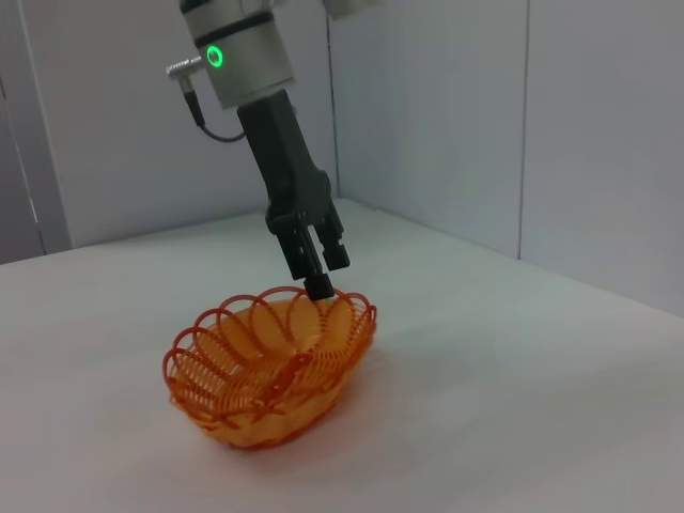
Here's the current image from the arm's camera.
the basket at (269, 364) / point (560, 292) distance (cm) ... 28.8
the basket at (269, 364) distance to camera (cm) ... 47.0
point (602, 86) depth estimate (cm) ... 54.0
